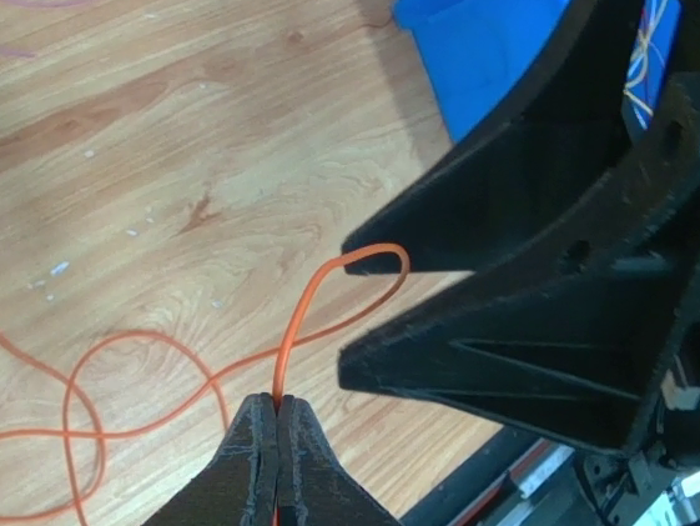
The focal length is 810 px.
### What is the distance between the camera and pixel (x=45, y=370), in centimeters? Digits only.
34.4

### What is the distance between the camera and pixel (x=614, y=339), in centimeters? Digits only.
20.4

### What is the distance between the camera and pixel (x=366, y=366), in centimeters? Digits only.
22.1

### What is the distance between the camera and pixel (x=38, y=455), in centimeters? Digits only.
33.9

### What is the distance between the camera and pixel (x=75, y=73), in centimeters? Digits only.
36.2

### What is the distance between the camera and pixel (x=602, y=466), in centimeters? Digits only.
54.7

